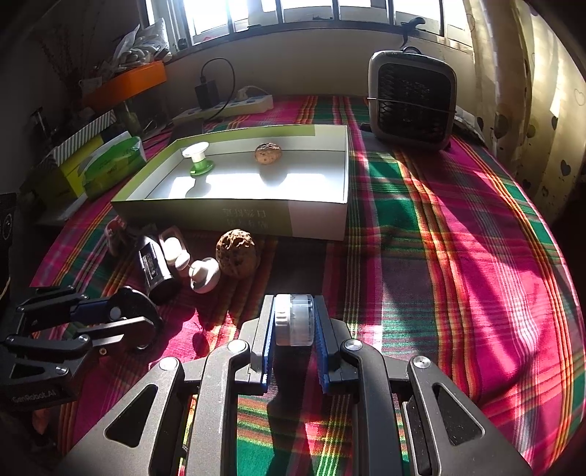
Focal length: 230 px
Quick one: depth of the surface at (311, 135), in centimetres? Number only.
24.5
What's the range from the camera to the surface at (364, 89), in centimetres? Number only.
45.6
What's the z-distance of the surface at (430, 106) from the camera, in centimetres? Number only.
19.9
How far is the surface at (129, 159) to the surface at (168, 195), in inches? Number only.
6.6
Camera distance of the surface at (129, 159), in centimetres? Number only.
29.4
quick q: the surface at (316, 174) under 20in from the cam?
yep
